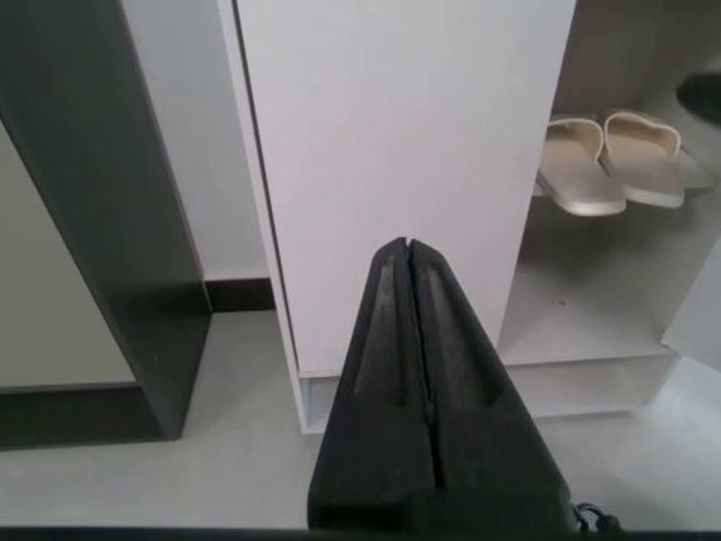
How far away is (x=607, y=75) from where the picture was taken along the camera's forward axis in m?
0.656

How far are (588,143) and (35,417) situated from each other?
2.536 feet

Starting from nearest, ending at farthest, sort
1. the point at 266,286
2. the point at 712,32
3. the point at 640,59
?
1. the point at 712,32
2. the point at 640,59
3. the point at 266,286

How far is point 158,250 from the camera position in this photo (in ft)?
2.137

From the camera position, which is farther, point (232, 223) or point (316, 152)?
point (232, 223)

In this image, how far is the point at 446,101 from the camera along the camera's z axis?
0.389m

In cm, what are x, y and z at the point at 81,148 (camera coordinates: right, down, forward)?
(-26.4, -11.6, 47.7)

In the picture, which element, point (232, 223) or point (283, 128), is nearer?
point (283, 128)

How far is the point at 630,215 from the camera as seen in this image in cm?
69.6

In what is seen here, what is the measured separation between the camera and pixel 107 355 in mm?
559

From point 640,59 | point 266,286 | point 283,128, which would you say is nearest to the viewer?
point 283,128

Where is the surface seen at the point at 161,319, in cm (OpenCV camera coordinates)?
(-25.7, 6.3, 64.8)

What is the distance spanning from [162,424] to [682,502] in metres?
0.674

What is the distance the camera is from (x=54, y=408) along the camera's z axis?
0.666m

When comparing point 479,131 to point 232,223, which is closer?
point 479,131

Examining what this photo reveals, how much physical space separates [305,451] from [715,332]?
1.705ft

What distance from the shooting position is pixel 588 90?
66.7 centimetres

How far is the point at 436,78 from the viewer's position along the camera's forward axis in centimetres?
37.7

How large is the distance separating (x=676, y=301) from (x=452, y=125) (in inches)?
15.29

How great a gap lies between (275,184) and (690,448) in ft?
2.167

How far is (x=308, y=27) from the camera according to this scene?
0.349m

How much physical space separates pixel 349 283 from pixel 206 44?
1.131ft

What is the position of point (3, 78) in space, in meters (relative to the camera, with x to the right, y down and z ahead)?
(-0.264, -0.142, 0.374)
